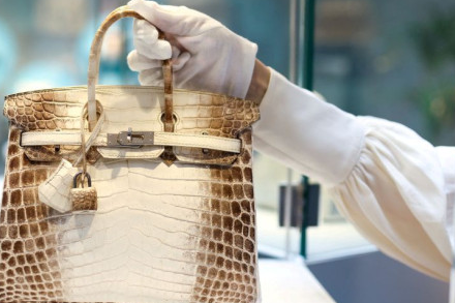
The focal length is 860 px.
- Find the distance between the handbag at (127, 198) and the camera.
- The range from the camera to the handbag at (127, 198) is 802mm.
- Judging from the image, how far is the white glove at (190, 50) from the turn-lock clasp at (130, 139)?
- In the real scene, the white glove at (190, 50) and the turn-lock clasp at (130, 139) are separated by 131mm, point to point.
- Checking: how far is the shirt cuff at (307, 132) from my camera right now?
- By my estimate, the shirt cuff at (307, 132) is 923mm from the camera.
